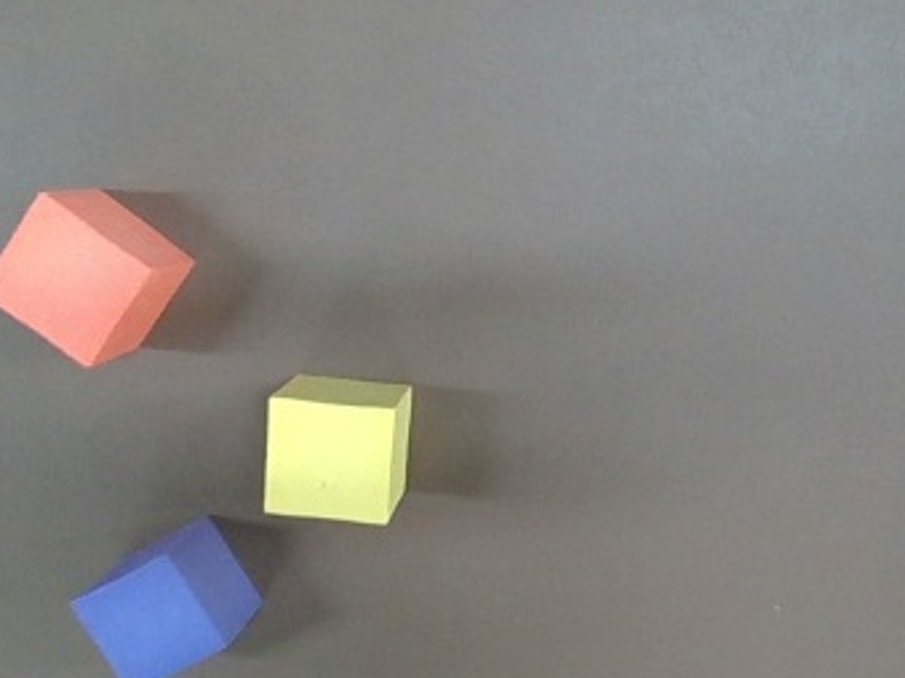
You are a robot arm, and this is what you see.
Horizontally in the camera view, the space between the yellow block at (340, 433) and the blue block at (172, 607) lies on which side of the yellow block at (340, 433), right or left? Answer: left
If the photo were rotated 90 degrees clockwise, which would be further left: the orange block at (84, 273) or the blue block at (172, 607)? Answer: the blue block
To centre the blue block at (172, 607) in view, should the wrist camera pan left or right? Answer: left
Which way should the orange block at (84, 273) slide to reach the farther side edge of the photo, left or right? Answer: right
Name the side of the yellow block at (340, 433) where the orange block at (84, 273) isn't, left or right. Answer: right
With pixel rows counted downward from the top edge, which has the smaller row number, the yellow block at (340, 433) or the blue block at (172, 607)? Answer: the yellow block
